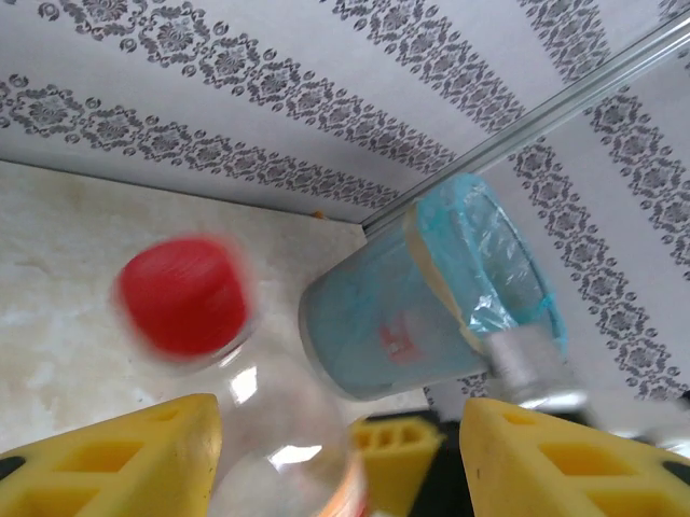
the red cap near 181,296 side relative to gripper (left/right) = left
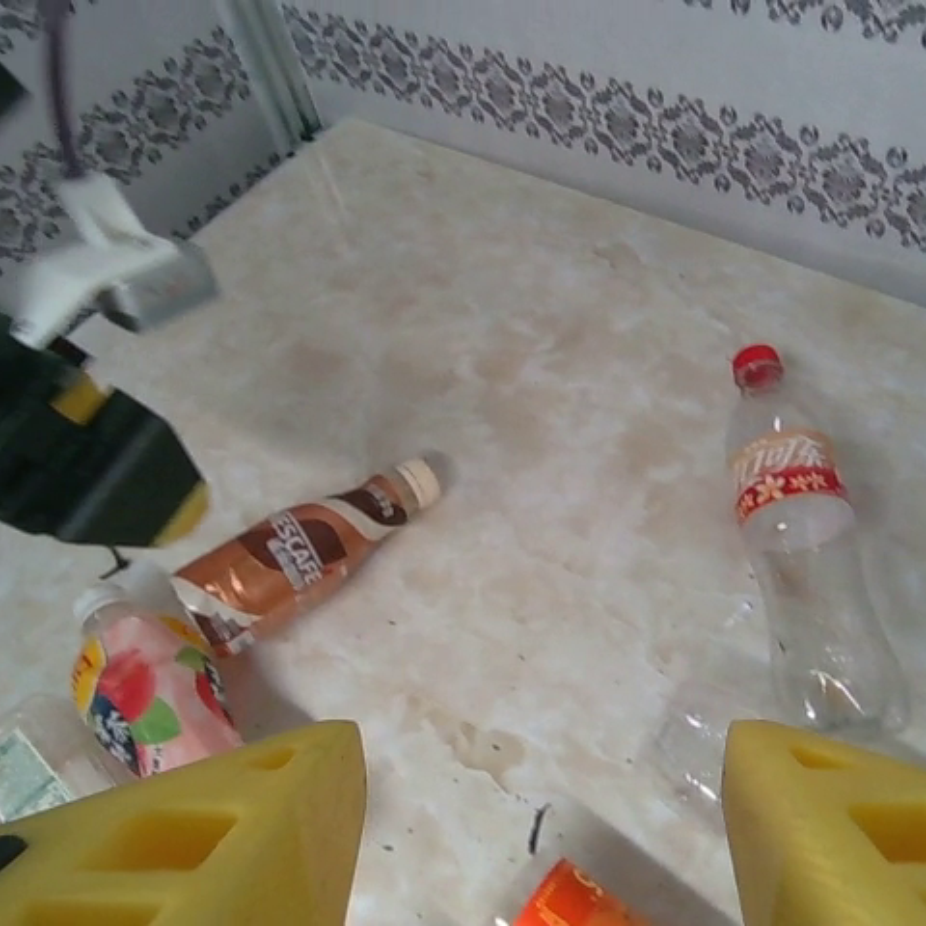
the red-capped bottle near 803,558 side relative to gripper (left/right) = right
